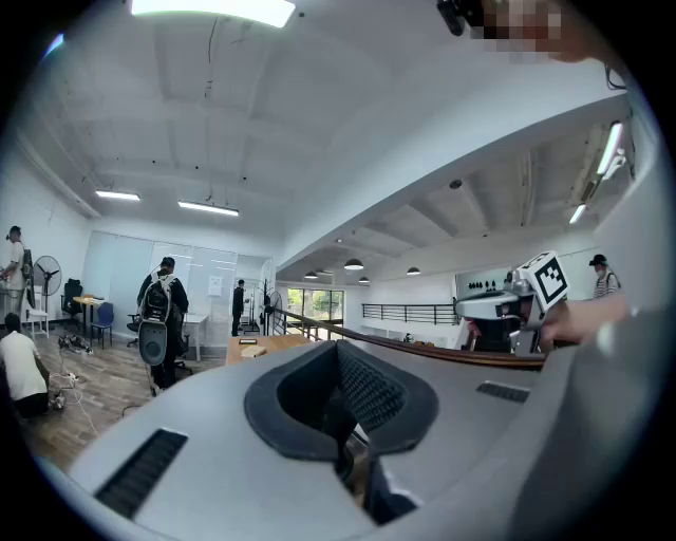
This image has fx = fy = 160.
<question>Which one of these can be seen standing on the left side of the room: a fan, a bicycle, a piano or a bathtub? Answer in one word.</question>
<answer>Fan</answer>
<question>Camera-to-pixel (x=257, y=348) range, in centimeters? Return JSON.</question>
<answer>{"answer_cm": 141}</answer>
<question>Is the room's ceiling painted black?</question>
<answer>No, it's white.</answer>
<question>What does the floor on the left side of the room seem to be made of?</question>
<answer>Wood or wood-look planks</answer>
